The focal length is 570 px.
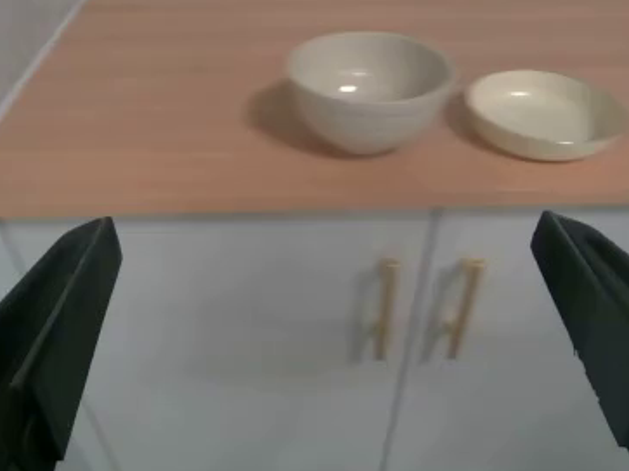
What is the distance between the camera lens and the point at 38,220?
1.547ft

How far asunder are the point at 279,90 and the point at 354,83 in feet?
0.279

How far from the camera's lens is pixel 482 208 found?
0.499 metres

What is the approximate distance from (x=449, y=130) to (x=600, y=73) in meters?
0.229

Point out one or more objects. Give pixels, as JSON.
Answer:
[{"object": "bowl", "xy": [369, 89]}]

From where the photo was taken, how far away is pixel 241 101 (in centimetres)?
57.5

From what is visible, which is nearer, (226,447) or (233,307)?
(233,307)

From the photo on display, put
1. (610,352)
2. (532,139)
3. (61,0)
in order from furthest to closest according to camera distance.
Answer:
(61,0), (532,139), (610,352)

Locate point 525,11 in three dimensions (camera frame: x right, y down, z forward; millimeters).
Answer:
(284, -303, 784)

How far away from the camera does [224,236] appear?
1.636 ft

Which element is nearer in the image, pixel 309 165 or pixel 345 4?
pixel 309 165

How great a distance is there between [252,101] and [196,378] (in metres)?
0.333

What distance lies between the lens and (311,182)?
47.4 centimetres

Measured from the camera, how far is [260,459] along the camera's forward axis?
847 mm

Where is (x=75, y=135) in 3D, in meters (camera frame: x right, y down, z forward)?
(-0.226, -0.094, 0.521)

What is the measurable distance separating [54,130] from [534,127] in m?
0.456

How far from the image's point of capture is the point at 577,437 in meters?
0.842

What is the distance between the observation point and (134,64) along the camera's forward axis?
0.639m
